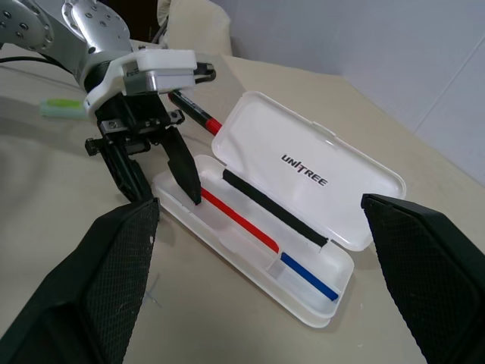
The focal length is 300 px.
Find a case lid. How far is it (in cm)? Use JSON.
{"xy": [292, 158], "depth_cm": 28.6}
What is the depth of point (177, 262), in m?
0.22
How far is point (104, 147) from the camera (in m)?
0.23
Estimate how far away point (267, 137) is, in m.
0.29
